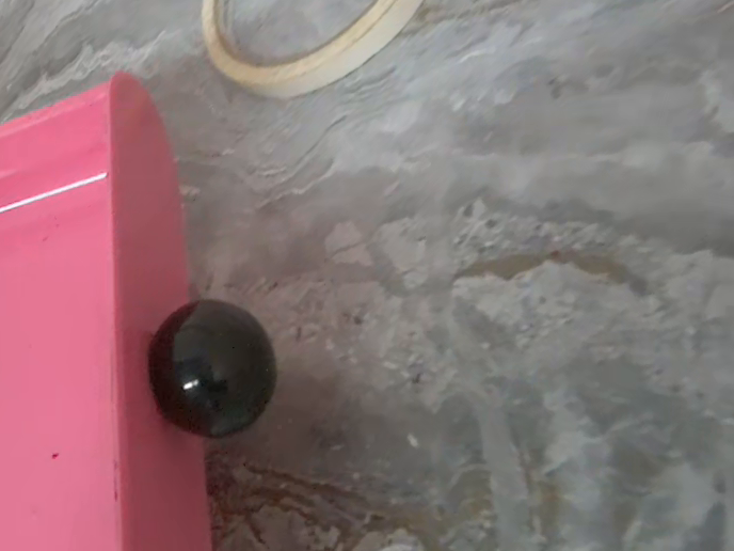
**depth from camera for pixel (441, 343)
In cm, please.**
20.0 cm

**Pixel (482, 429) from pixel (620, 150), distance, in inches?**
2.7 in

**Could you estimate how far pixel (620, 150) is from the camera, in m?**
0.194 m

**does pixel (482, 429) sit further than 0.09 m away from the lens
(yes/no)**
yes

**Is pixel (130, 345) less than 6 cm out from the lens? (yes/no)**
no

